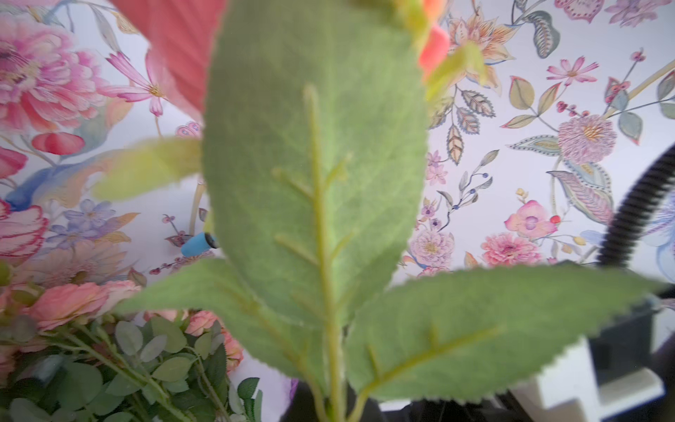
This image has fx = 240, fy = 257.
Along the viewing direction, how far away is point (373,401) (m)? 0.06 metres
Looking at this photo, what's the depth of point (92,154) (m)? 0.30 metres
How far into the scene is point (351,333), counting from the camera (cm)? 7 centimetres
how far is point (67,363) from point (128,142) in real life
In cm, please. 26 centimetres
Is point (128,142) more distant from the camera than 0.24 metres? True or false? true
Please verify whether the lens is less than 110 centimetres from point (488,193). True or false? true
